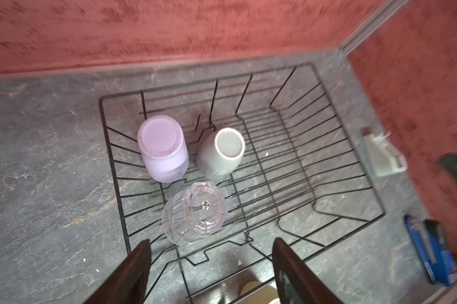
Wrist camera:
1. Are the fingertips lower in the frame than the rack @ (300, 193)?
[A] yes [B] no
[A] yes
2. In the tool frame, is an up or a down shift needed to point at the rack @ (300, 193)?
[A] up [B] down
[B] down
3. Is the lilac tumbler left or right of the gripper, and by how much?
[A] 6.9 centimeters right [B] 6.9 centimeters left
[B] 6.9 centimeters left
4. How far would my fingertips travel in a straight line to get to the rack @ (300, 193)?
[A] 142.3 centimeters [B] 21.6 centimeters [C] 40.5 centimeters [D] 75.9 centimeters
[C] 40.5 centimeters
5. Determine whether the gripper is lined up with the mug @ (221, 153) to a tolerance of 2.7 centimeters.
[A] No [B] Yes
[A] No
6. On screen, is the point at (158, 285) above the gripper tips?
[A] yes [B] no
[B] no
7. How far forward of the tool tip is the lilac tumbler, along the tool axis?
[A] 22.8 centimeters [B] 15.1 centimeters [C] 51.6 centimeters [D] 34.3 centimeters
[B] 15.1 centimeters
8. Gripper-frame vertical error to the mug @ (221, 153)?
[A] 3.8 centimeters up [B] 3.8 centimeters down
[B] 3.8 centimeters down
